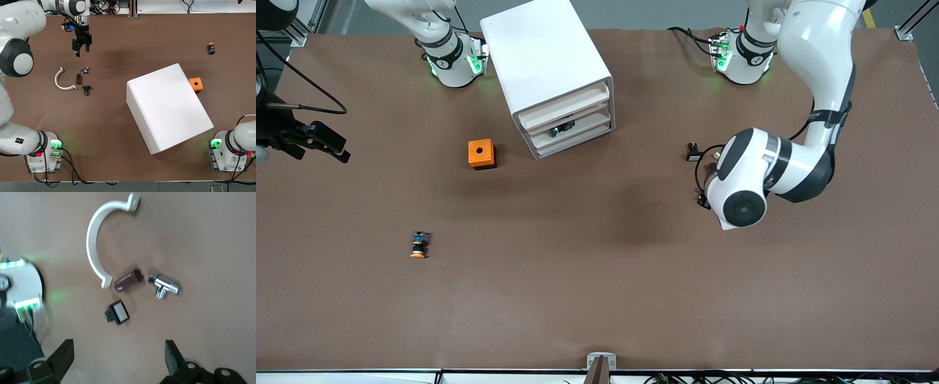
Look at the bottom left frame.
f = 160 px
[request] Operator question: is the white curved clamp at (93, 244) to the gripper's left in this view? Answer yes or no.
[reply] yes
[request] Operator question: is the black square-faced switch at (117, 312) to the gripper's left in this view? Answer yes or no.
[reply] yes
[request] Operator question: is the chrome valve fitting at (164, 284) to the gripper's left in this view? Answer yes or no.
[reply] no
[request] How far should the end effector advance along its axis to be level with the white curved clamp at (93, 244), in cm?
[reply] 21.3 cm
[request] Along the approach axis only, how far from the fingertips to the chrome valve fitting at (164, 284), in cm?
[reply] 11.9 cm
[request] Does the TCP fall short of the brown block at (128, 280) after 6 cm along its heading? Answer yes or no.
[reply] yes
